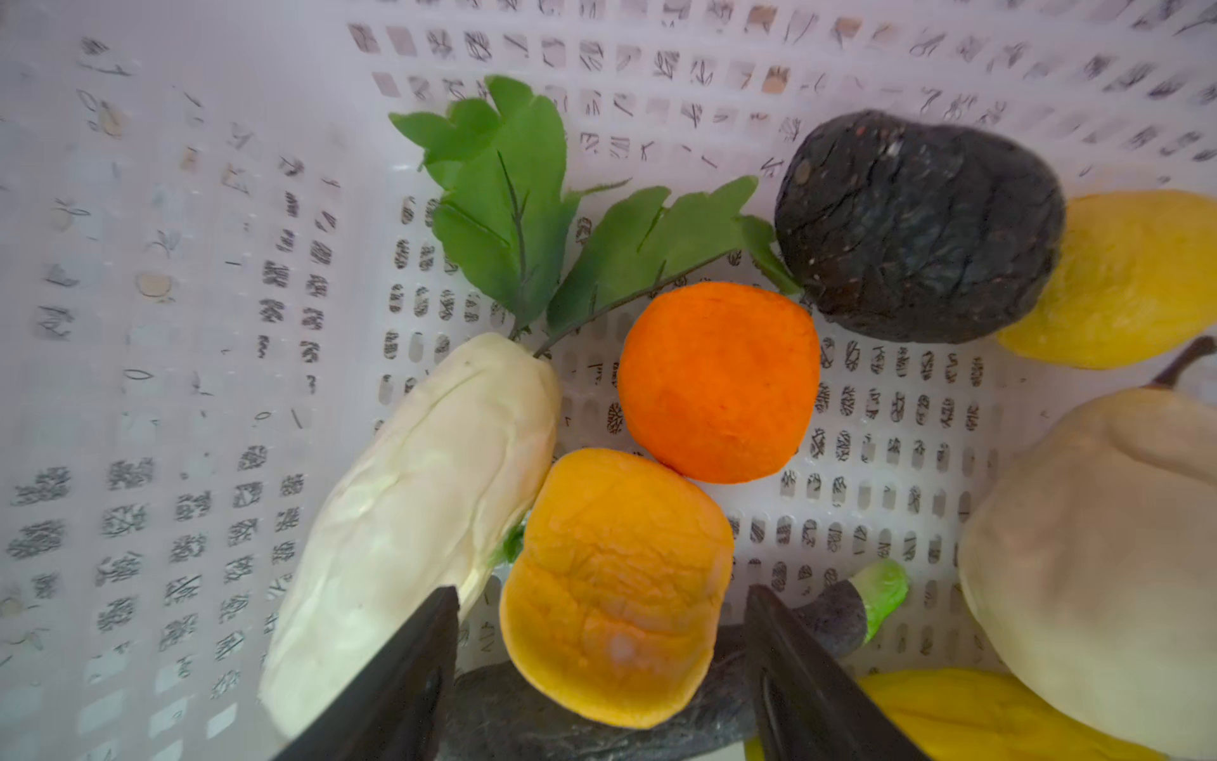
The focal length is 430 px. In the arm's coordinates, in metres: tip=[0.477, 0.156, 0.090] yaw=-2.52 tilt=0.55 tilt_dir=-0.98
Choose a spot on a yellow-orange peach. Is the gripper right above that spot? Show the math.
Yellow-orange peach: pixel (613, 586)
Going straight down, the gripper lands at: (597, 605)
Offset right in the picture ~ 0.004 m
Offset up in the picture ~ 0.003 m
Picture right, in the arm's axes = (cos(yaw), sin(yaw)) = (cos(-2.52), sin(-2.52)) = (-0.813, -0.582)
Picture up, in the arm's axes = (-sin(yaw), cos(yaw)) = (0.582, -0.813)
Move = offset right * picture right + offset up * picture up = 0.004 * (-0.813, -0.582) + 0.003 * (0.582, -0.813) = (-0.002, -0.005) m
Goal = tip + move = (0.477, 0.156) + (-0.002, -0.005) = (0.475, 0.151) m
Distance to move = sqrt((-0.002)**2 + (-0.005)**2) = 0.005 m
Lined up (within 0.02 m)? 0.005 < 0.02, so yes
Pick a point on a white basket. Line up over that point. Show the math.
White basket: pixel (165, 330)
Going straight down, the gripper lands at: (597, 605)
Offset right in the picture ~ -0.103 m
Offset up in the picture ~ 0.060 m
Picture right, in the arm's axes = (cos(yaw), sin(yaw)) = (cos(-2.52), sin(-2.52)) = (-0.813, -0.582)
Picture up, in the arm's axes = (-sin(yaw), cos(yaw)) = (0.582, -0.813)
Move = offset right * picture right + offset up * picture up = -0.103 * (-0.813, -0.582) + 0.060 * (0.582, -0.813) = (0.119, 0.011) m
Goal = tip + move = (0.477, 0.156) + (0.119, 0.011) = (0.596, 0.167) m
Distance to move = sqrt(0.119**2 + 0.011**2) = 0.120 m
Lined up before the move (within 0.02 m)? 0.120 >= 0.02, so no
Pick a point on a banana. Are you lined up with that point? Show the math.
Banana: pixel (987, 718)
Going straight down, the gripper lands at: (597, 605)
Offset right in the picture ~ 0.113 m
Offset up in the picture ~ -0.042 m
Picture right, in the arm's axes = (cos(yaw), sin(yaw)) = (cos(-2.52), sin(-2.52)) = (-0.813, -0.582)
Picture up, in the arm's axes = (-sin(yaw), cos(yaw)) = (0.582, -0.813)
Move = offset right * picture right + offset up * picture up = 0.113 * (-0.813, -0.582) + (-0.042) * (0.582, -0.813) = (-0.116, -0.032) m
Goal = tip + move = (0.477, 0.156) + (-0.116, -0.032) = (0.361, 0.124) m
Distance to move = sqrt((-0.116)**2 + (-0.032)**2) = 0.120 m
Lined up (within 0.02 m)? 0.120 >= 0.02, so no
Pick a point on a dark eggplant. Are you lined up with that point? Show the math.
Dark eggplant: pixel (837, 613)
Going straight down, the gripper lands at: (597, 605)
Offset right in the picture ~ 0.077 m
Offset up in the picture ~ -0.020 m
Picture right, in the arm's axes = (cos(yaw), sin(yaw)) = (cos(-2.52), sin(-2.52)) = (-0.813, -0.582)
Picture up, in the arm's axes = (-sin(yaw), cos(yaw)) = (0.582, -0.813)
Move = offset right * picture right + offset up * picture up = 0.077 * (-0.813, -0.582) + (-0.020) * (0.582, -0.813) = (-0.074, -0.029) m
Goal = tip + move = (0.477, 0.156) + (-0.074, -0.029) = (0.403, 0.127) m
Distance to move = sqrt((-0.074)**2 + (-0.029)**2) = 0.079 m
Lined up (within 0.02 m)? 0.079 >= 0.02, so no
